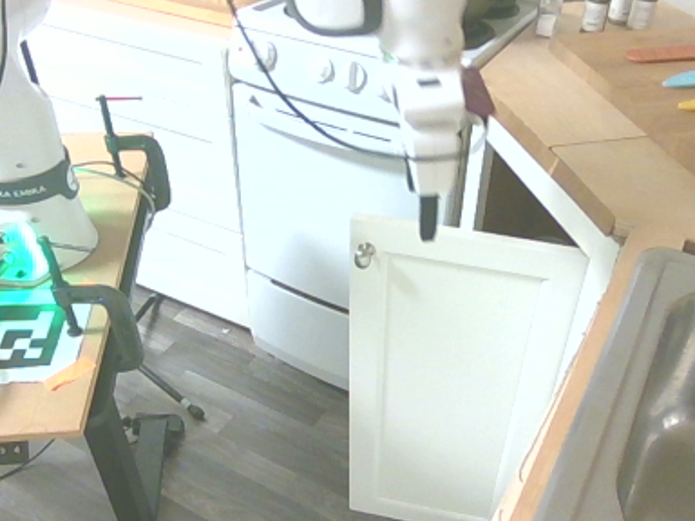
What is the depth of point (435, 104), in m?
0.683
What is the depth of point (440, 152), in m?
0.704
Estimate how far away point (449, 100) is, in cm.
68.5
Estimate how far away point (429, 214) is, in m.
0.810
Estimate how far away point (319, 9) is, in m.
0.678
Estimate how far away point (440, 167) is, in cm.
71.2
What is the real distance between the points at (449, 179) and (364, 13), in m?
0.180
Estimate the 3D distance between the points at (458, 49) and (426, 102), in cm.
7.2
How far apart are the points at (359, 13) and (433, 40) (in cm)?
7.5
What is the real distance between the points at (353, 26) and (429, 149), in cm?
13.7
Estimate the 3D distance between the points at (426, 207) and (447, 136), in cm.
11.9
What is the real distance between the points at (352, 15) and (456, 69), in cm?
11.6
